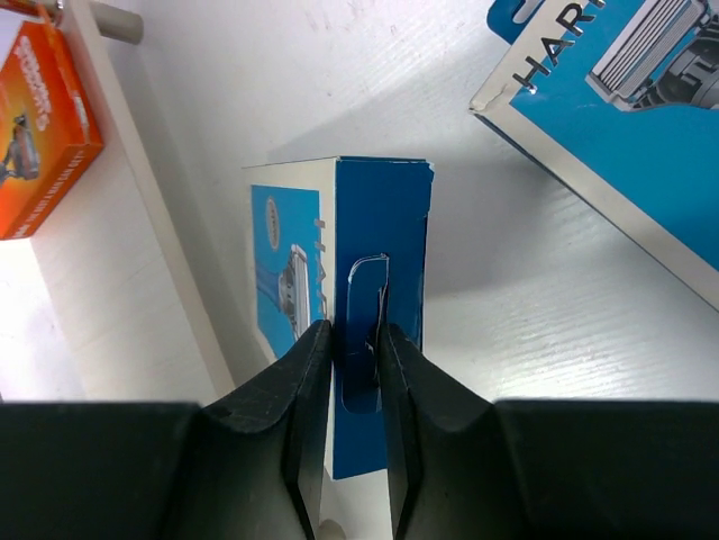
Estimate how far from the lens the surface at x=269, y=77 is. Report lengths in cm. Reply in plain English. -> It's roughly 30.8 centimetres from the lens.
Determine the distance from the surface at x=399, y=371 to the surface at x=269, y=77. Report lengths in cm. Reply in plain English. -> Just about 27.2 centimetres.
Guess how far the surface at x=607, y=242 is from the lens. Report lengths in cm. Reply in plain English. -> 21.1 centimetres or so.
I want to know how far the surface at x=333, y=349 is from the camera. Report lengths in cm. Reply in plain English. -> I'd estimate 11.4 centimetres.
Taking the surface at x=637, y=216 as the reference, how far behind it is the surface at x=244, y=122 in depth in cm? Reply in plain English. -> 15.3 centimetres.
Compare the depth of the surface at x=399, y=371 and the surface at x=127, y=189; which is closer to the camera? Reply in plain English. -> The surface at x=399, y=371.
